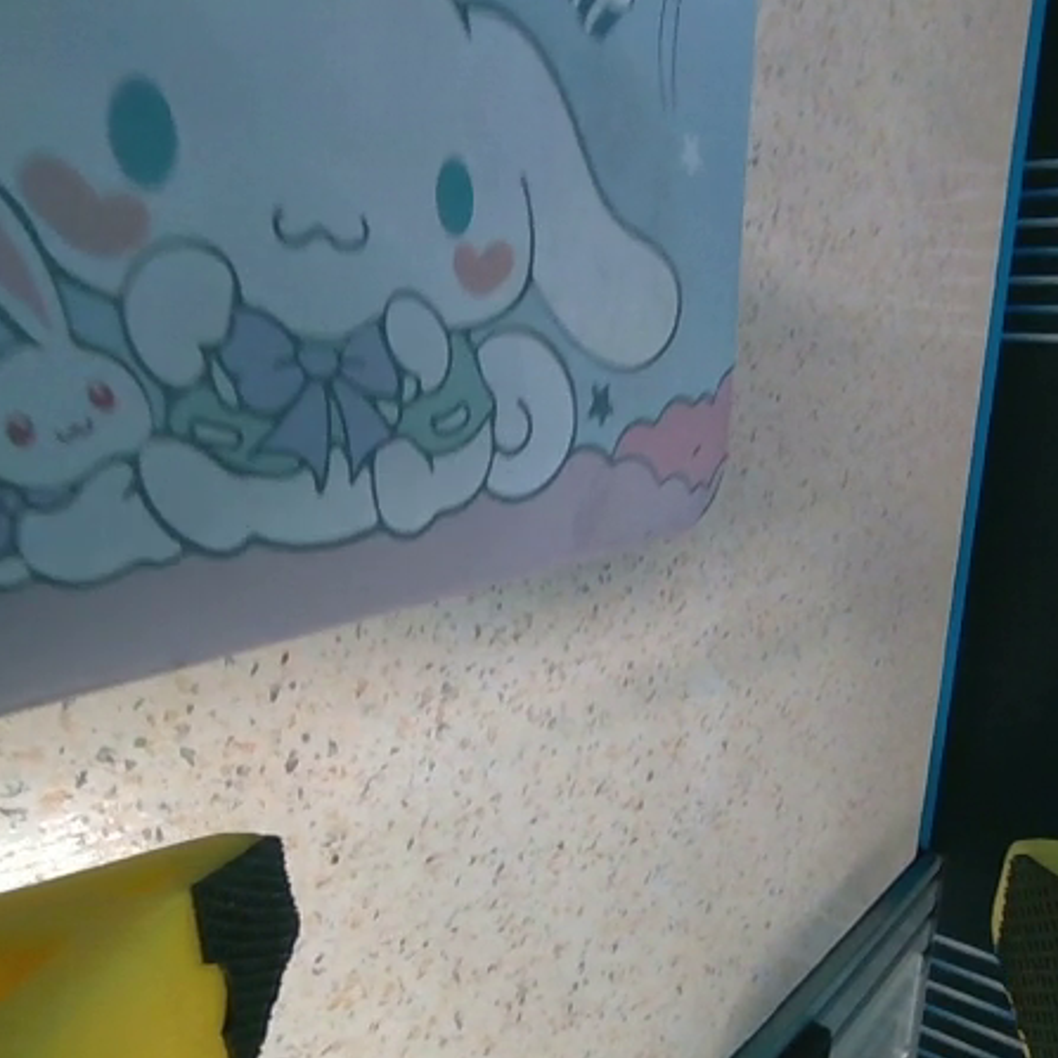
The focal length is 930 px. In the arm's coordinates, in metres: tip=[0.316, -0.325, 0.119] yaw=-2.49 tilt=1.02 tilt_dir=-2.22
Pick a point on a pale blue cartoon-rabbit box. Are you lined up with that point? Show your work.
Pale blue cartoon-rabbit box: pixel (301, 304)
Spot straight below the gripper: (92, 667)
Error right in the image ≈ -0.011 m (measured in the arm's xy plane; from this camera angle, the point appears right of the landing spot)
Error up in the image ≈ 0.057 m
Image right, in the arm's axes = (cos(yaw), sin(yaw)) = (cos(-2.49), sin(-2.49)) = (-0.795, -0.606)
Image up, in the arm's axes = (-sin(yaw), cos(yaw)) = (0.606, -0.795)
Move = error right × image right + error up × image up = -0.011 × (-0.795, -0.606) + 0.057 × (0.606, -0.795) = (0.043, -0.039) m
Target = tip + move = (0.316, -0.325) + (0.043, -0.039) = (0.359, -0.364) m
Length of the move = √(0.043² + (-0.039)²) = 0.058 m
Lined up (within 0.02 m)? 0.058 ≥ 0.02, so no
